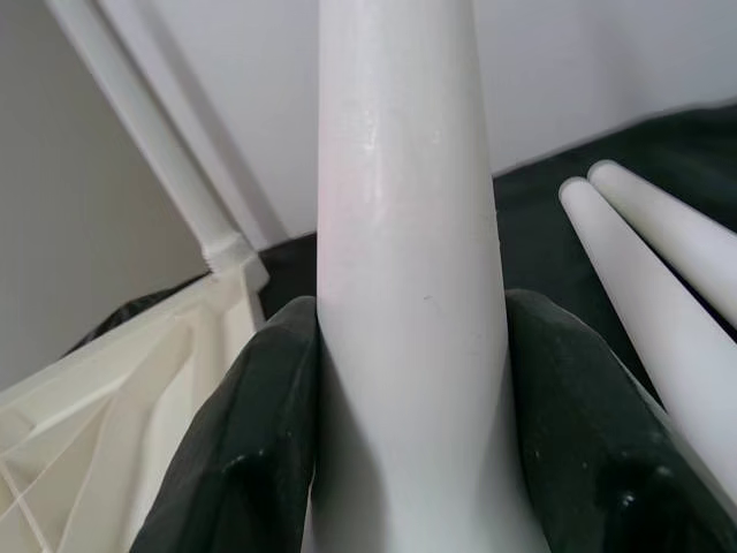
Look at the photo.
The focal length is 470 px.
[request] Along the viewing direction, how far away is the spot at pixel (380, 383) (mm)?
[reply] 72 mm.
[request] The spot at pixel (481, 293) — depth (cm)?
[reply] 7.6 cm.
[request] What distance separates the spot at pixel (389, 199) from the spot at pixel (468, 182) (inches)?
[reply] 0.5 in.
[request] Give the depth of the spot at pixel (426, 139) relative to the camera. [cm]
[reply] 7.9 cm.
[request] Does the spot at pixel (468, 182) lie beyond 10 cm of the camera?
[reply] No.
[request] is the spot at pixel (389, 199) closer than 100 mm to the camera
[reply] Yes.
